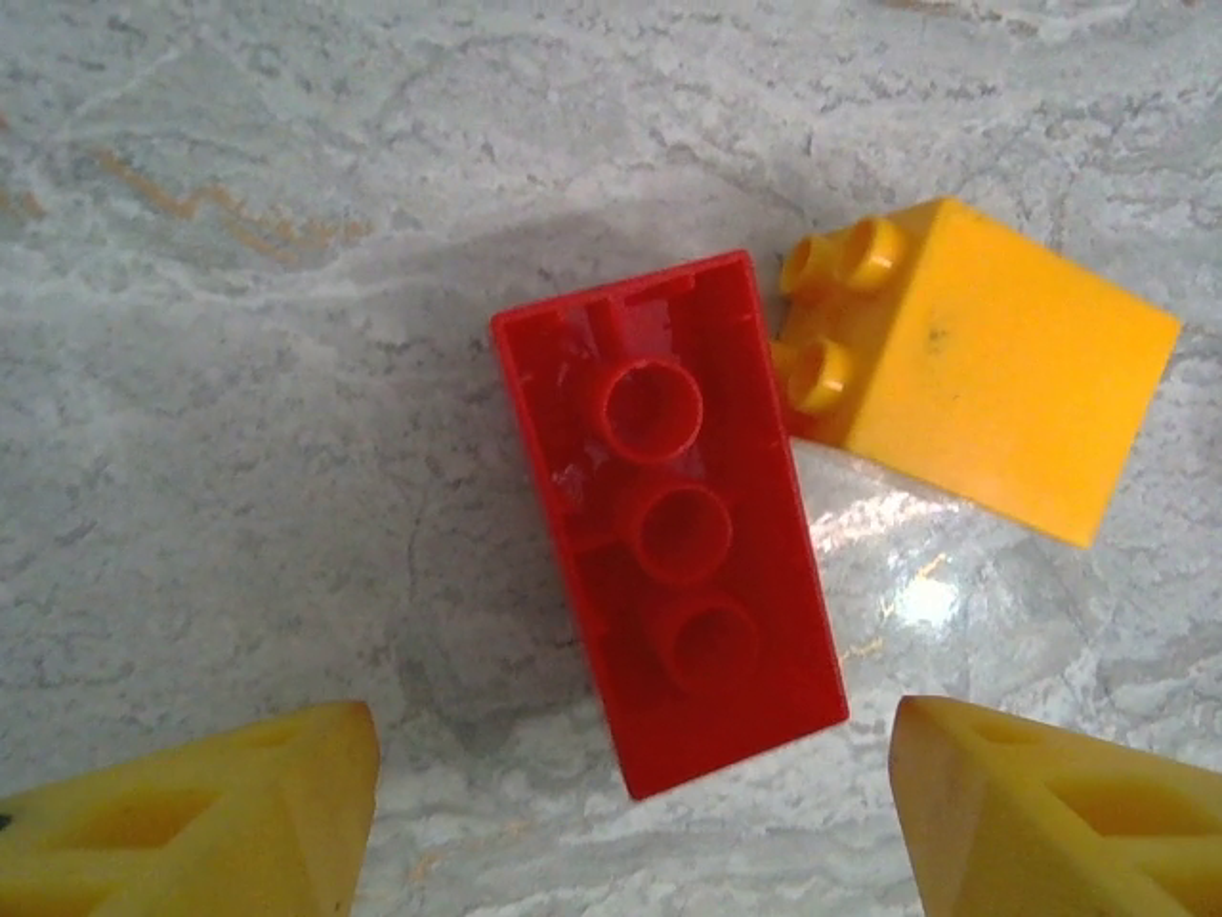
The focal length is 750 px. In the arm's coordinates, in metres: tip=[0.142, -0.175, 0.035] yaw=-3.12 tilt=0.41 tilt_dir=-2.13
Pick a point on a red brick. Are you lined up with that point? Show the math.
Red brick: pixel (669, 520)
Spot straight below the gripper: (626, 733)
Offset right in the image: about 0.007 m
Offset up in the image: about 0.027 m
Image right, in the arm's axes = (cos(yaw), sin(yaw)) = (cos(-3.12), sin(-3.12)) = (-1.000, -0.022)
Image up, in the arm's axes = (-sin(yaw), cos(yaw)) = (0.022, -1.000)
Move = offset right * image right + offset up * image up = 0.007 * (-1.000, -0.022) + 0.027 * (0.022, -1.000) = (-0.006, -0.027) m
Target = tip + move = (0.142, -0.175) + (-0.006, -0.027) = (0.136, -0.202) m
Distance to move = sqrt((-0.006)^2 + (-0.027)^2) = 0.028 m
Lined up (within 0.02 m)? 0.028 >= 0.02, so no
